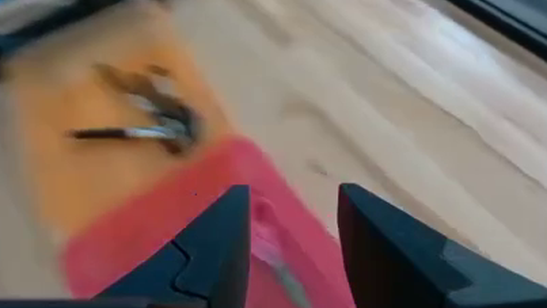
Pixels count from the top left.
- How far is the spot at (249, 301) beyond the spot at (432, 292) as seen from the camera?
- About 31.3 cm.
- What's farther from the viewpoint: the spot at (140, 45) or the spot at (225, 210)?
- The spot at (140, 45).
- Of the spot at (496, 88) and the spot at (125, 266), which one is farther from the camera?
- The spot at (496, 88).
